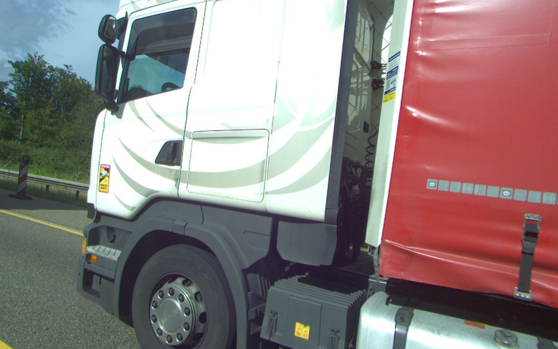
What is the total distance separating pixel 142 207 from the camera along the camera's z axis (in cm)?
302

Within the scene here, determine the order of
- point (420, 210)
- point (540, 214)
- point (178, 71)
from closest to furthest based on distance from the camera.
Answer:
point (420, 210)
point (540, 214)
point (178, 71)

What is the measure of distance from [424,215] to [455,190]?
0.21 m

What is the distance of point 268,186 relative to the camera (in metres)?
2.53

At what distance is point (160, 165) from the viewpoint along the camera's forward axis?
2.95 m

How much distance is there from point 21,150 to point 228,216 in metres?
37.5

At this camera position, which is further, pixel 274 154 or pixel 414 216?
pixel 274 154

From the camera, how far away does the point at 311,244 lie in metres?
4.05

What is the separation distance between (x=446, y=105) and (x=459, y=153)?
0.47 meters

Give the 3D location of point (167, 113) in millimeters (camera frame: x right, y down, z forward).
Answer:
(-884, -463, 2960)

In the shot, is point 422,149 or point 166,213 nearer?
point 422,149

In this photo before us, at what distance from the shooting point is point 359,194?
2217 millimetres

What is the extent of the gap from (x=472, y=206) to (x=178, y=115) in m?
2.09

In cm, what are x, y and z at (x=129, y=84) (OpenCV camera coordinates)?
(-130, -75, 324)

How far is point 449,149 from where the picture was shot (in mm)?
2407

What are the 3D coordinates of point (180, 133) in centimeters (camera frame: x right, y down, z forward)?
(-76, -31, 290)

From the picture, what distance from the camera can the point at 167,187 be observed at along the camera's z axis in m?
2.90

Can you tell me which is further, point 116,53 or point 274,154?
point 116,53

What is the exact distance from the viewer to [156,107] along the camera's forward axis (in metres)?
3.03

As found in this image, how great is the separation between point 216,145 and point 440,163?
1.47 metres

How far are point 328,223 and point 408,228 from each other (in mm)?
444

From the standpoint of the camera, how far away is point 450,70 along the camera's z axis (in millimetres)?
2053

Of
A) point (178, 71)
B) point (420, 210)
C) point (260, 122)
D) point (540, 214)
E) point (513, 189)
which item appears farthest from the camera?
point (178, 71)
